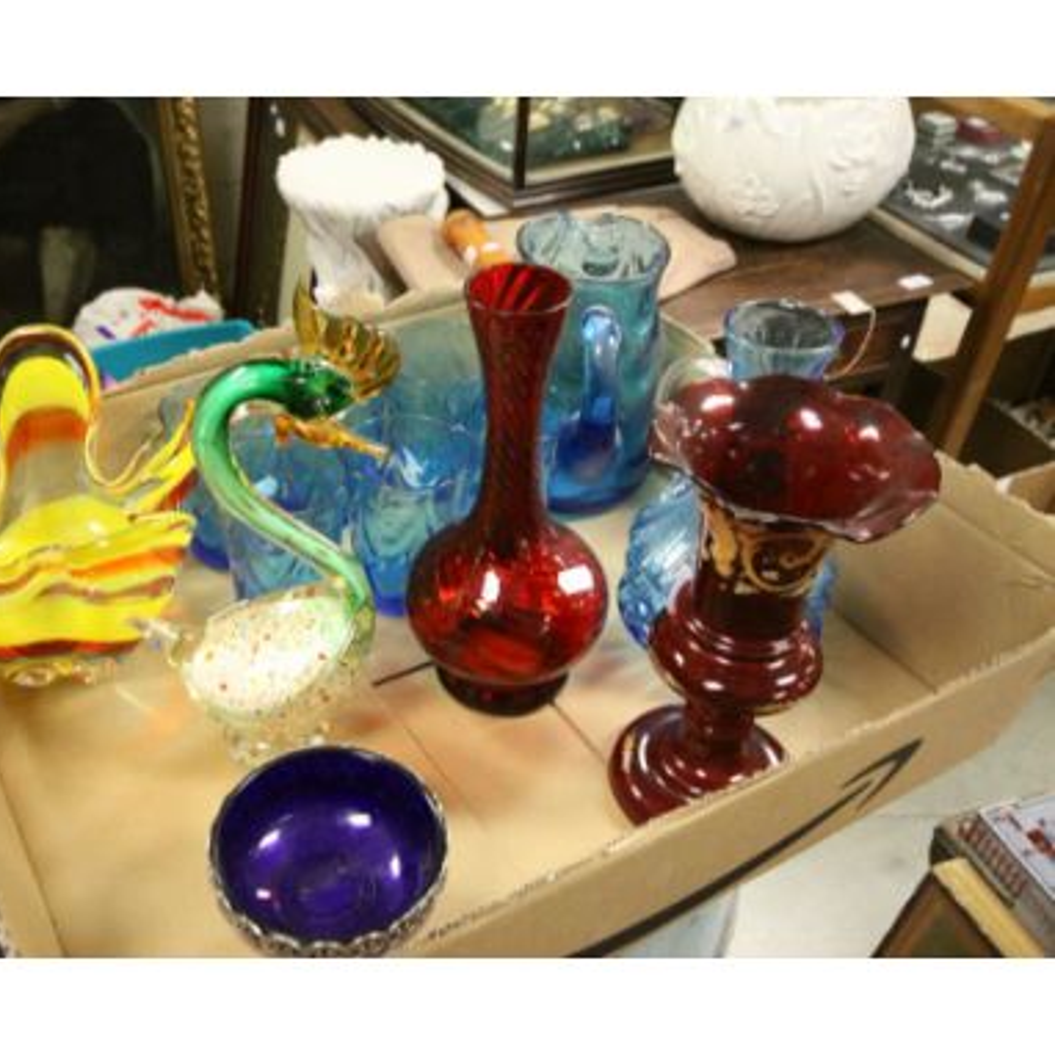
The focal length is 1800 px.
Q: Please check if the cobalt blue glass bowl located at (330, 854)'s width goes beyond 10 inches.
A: No
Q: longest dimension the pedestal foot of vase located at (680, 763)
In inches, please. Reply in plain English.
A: Roughly 3.6 inches at its longest.
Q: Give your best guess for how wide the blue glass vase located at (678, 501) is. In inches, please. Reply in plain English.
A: I'd estimate 5.4 inches.
